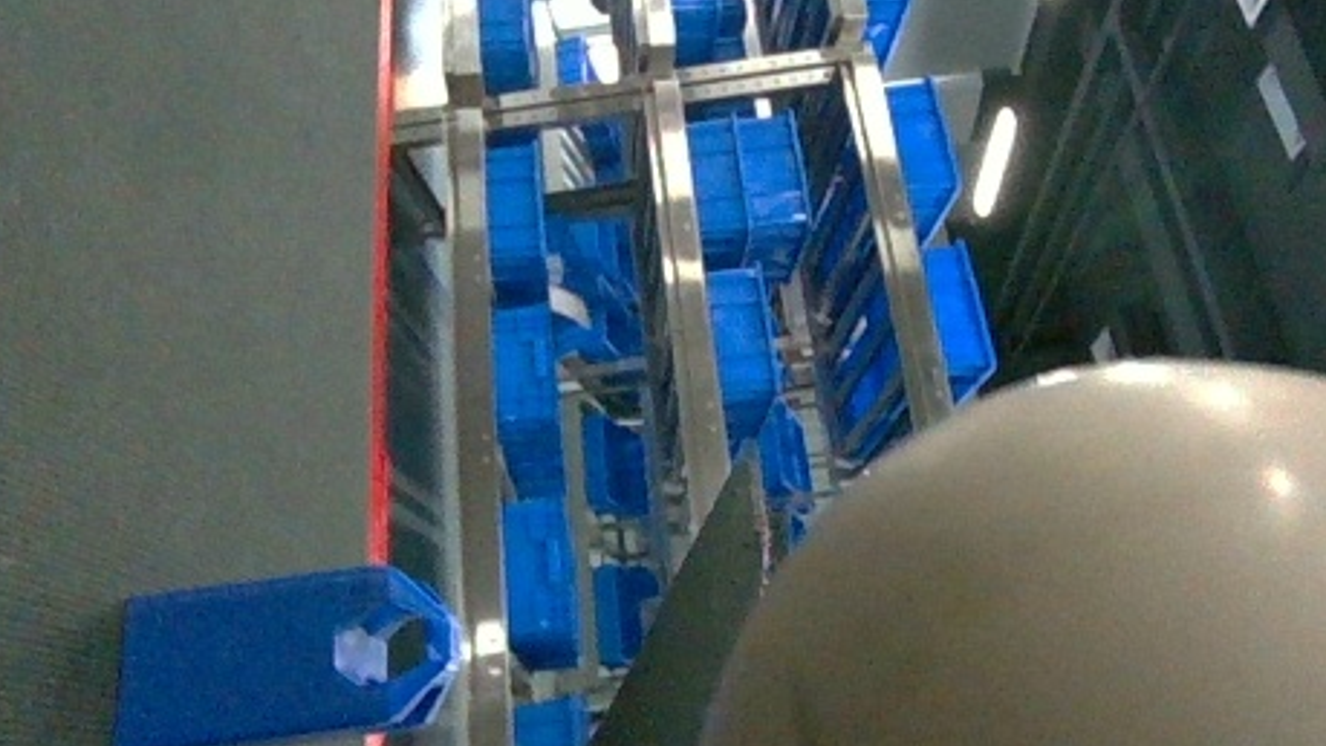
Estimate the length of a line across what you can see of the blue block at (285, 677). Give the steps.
Actual span ~ 4.5 cm
Edge pixels: (272, 578), (294, 738)
Span in the image = sqrt((294 - 272)**2 + (738 - 578)**2) = 162 px
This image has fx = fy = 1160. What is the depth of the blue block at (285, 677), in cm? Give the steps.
Depth = focal length * actual span / span in the image = 1160 * 4.5 / 162 = 32.2 cm
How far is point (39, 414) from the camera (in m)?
0.334
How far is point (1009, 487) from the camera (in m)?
0.078
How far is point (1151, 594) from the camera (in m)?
0.070
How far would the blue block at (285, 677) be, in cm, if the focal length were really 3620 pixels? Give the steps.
Depth = focal length * actual span / span in the image = 3620 * 4.5 / 162 = 100.6 cm
